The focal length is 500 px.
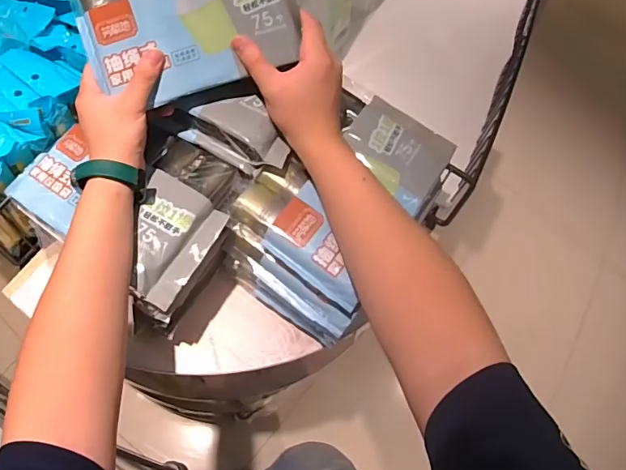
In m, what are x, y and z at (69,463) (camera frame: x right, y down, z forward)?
(-0.146, 0.153, 0.270)

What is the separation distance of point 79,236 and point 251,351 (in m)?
0.252

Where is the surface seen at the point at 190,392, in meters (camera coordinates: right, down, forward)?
(-0.197, 0.272, 0.805)

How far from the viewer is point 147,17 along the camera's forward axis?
1.345ft

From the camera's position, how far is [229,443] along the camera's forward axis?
4.413 ft

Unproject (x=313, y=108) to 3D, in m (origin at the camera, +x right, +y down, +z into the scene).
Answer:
(0.003, -0.114, 0.446)

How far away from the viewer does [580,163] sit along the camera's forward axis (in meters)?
1.772

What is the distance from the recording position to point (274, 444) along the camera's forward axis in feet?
4.678

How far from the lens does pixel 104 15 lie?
15.76 inches

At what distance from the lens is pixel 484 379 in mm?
344

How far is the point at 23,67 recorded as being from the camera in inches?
18.90

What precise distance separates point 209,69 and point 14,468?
37.0cm

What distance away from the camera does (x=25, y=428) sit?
27.9cm

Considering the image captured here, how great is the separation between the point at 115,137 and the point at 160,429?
1.295 meters

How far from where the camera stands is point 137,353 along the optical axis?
53.4 centimetres

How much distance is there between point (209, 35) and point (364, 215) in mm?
212
